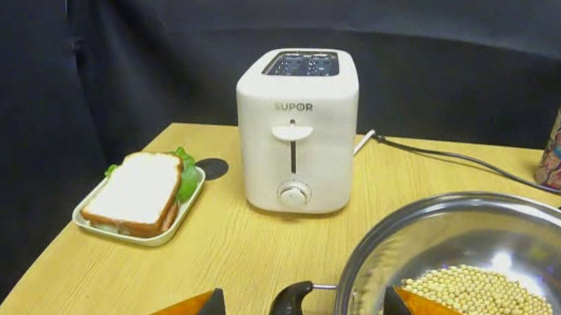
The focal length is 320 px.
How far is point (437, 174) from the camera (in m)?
0.430
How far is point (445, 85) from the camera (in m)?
0.572
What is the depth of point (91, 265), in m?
0.251
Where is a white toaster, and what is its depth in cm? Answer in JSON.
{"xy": [297, 87], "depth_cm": 28.3}
